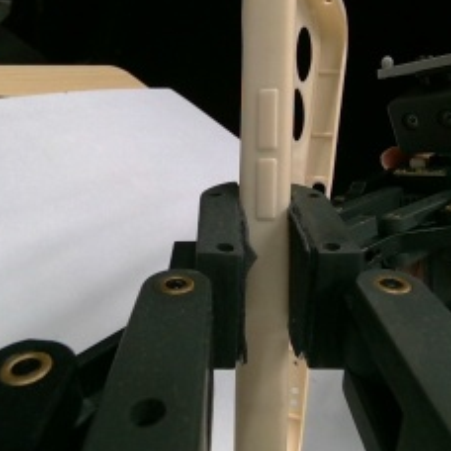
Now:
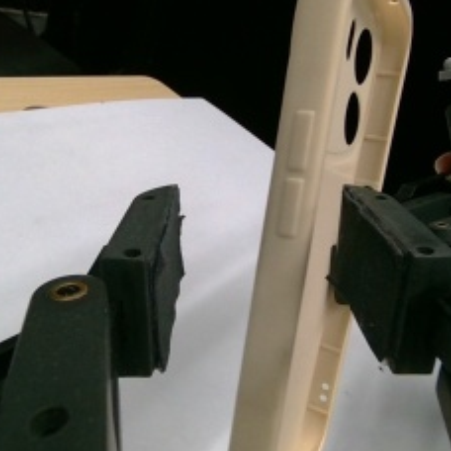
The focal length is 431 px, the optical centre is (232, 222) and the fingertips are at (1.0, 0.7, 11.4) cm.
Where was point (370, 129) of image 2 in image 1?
[316, 126]
